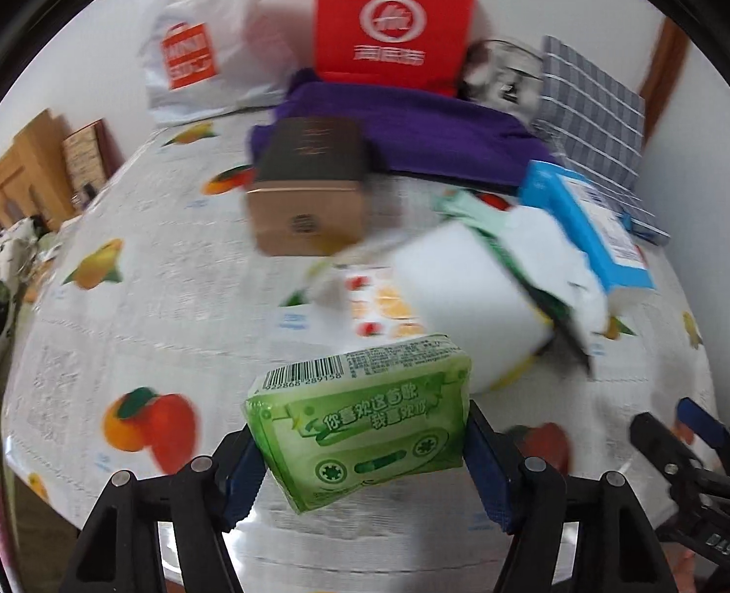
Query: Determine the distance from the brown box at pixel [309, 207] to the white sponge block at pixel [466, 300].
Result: Straight line: 11.4 centimeters.
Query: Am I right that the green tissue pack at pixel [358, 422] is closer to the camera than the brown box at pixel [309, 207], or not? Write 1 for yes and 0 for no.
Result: 1
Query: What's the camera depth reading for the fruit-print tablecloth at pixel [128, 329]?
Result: Depth: 17.4 centimeters.
